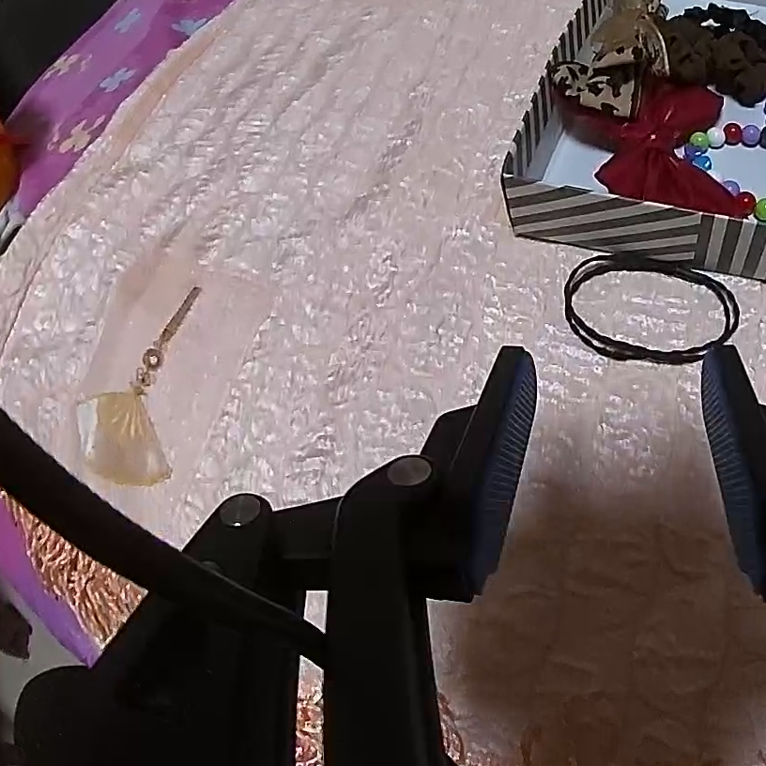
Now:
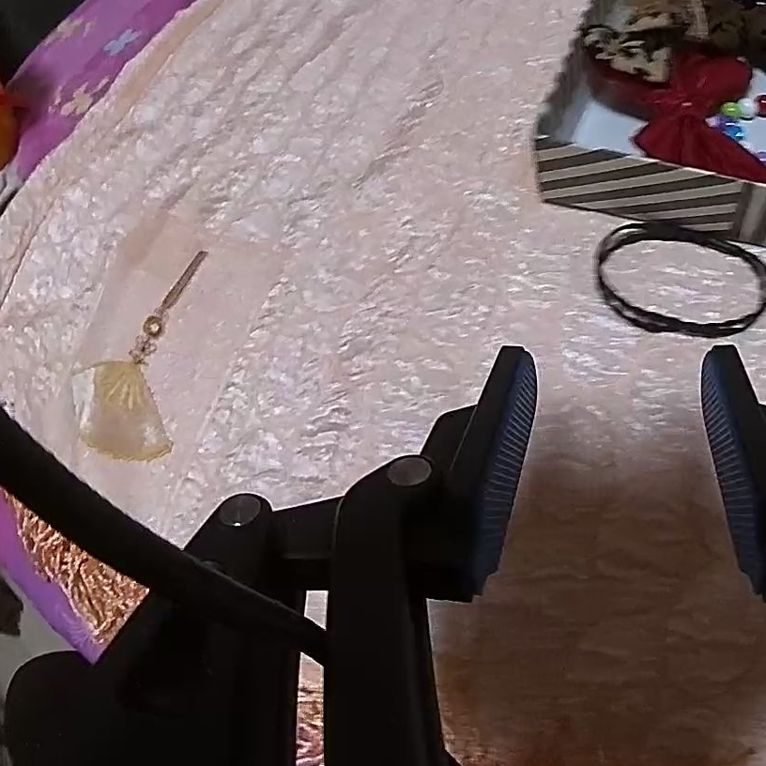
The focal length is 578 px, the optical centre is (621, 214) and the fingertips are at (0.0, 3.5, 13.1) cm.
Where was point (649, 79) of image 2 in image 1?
[615, 113]
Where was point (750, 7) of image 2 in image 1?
[720, 36]
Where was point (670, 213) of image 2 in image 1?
[636, 245]
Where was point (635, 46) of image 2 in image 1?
[601, 82]
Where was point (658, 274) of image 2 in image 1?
[626, 304]
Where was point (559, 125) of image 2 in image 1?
[530, 162]
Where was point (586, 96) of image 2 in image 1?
[557, 131]
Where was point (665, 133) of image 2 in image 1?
[630, 168]
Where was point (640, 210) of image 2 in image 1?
[607, 243]
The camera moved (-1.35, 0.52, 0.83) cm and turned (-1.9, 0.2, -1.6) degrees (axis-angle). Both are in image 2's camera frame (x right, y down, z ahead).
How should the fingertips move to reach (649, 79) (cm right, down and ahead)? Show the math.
Same point in image 1: (615, 113)
Lens distortion: small
Corrected for the turn = (615, 113) rotated by (1.9, -0.2, 1.6) degrees = (616, 93)
Parallax in x = 616 - 649 = -33 px
Pixels from centre = 616 - 621 = -5 px
Depth = (focal length · move right - pixels from centre · move ahead) / parallax = (578 · (-1.35) - (-5) · 0.83) / (-33) = (-780.3 - (-4.15)) / (-33) = -776.15 / (-33) = 23.5 cm
Right of the camera = (x - centre x) · depth / focal length = (649 - 621) · 23.5 / 578 = 1.1 cm
Down from the camera = (y - centre y) · depth / focal length = (79 - 214) · 23.5 / 578 = -5.5 cm
Offset = (right, down, depth) - fingertips = (1.1, -5.5, 23.5) - (0.0, 3.5, 13.1) = (1.1, -9.0, 10.4) cm
Between the fingers? no
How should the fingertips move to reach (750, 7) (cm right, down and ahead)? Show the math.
Same point in image 1: (720, 36)
Lens distortion: too large to triangulate
Depth ≈ 30.5 cm
Right of the camera ≈ 7.3 cm
Down from the camera ≈ -11.6 cm
Offset = (right, down, depth) - fingertips = (7.3, -11.6, 30.5) - (0.0, 3.5, 13.1) = (7.3, -15.1, 17.4) cm
Between the fingers? no
